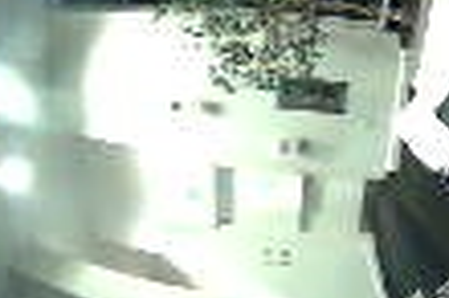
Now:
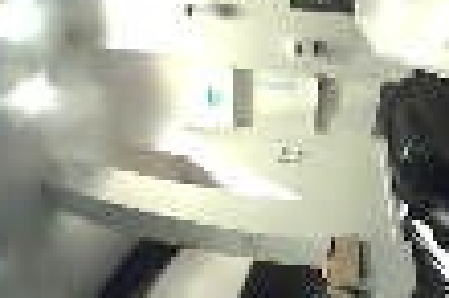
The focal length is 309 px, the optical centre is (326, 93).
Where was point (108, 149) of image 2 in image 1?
[78, 241]
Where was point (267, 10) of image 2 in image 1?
[254, 108]
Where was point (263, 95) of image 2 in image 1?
[245, 194]
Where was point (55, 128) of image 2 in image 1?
[26, 213]
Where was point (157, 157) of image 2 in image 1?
[130, 254]
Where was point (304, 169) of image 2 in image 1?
[288, 269]
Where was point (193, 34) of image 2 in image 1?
[180, 128]
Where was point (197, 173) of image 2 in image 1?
[173, 273]
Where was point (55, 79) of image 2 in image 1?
[31, 162]
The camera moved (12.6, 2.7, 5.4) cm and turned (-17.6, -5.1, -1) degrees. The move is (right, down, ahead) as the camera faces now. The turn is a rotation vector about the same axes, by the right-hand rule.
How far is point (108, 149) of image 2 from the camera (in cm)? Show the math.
Same point in image 1: (78, 241)
Lens distortion: too large to triangulate
Depth by eye ~ 393.9 cm
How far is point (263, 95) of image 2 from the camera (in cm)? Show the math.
Same point in image 1: (245, 194)
Lens distortion: too large to triangulate
Depth by eye ~ 370.3 cm
